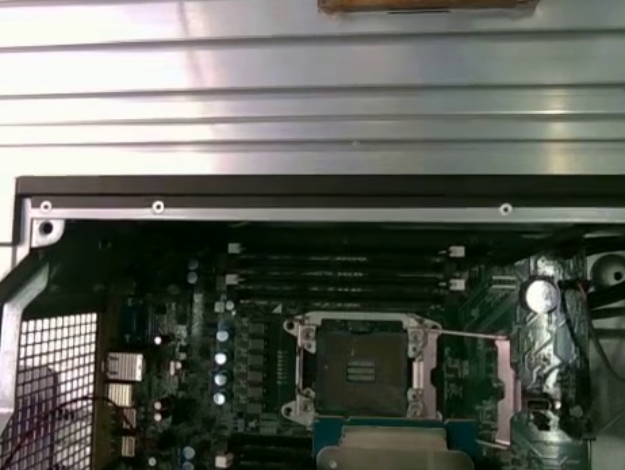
Operator: How far is point column 107, row 328 from point column 123, row 466 in meters? Roughly is fine. Reply in plain English.
Robot: Estimated: 0.09 meters.
Operator: Report the depth value at point column 418, row 203. In meters, please. Roughly is fine. Reply in plain English.
Robot: Maybe 0.20 meters.
Operator: Guess how far point column 608, row 358 is from the lens. In meters, please. Roughly is fine. Reply in plain English.
Robot: Maybe 0.33 meters.
Operator: Estimate, in the real 3D scene, the distance from point column 555, row 251 to point column 608, row 358. In meters, please. Roughly is fine. Reply in plain English.
Robot: About 0.08 meters, straight-line.
Operator: If I drew a straight line from point column 555, row 138 to point column 418, row 203, how long would it be in meters? Roughly is fine. Reply in plain English.
Robot: That's roughly 0.21 meters.
Operator: Find the depth of point column 555, row 251. In meters, please. Roughly is fine. Reply in plain English.
Robot: It's 0.33 meters away.
Operator: Can you tell how far point column 107, row 328 is from the camera in meters? Roughly is fine. Reply in plain English.
Robot: Point column 107, row 328 sits about 0.34 meters away.
